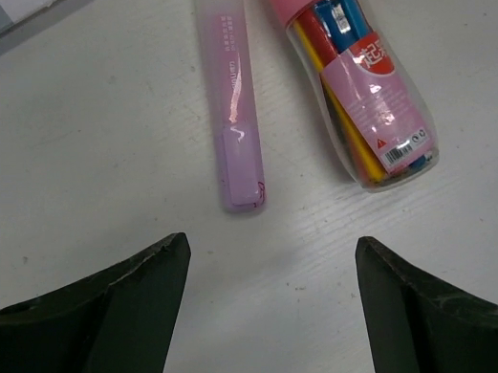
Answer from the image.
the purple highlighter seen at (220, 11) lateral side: left
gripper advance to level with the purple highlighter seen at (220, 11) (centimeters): 11.2
